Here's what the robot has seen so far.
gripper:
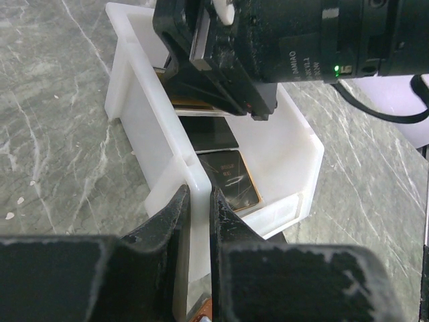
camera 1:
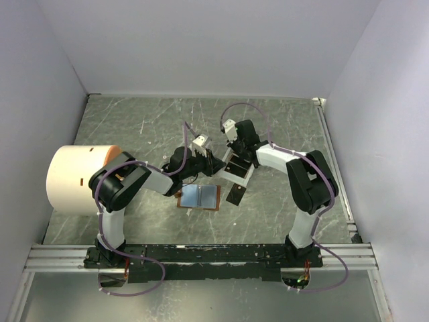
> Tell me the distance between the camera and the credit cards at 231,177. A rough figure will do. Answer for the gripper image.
23 centimeters
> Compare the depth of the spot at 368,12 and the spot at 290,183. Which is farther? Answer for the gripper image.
the spot at 290,183
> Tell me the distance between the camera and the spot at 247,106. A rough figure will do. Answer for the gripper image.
17 centimeters
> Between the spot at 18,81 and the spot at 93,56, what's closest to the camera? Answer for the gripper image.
the spot at 18,81
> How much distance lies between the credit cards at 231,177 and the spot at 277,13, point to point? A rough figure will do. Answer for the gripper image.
14 centimeters
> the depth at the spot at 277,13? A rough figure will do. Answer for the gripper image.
11 centimeters
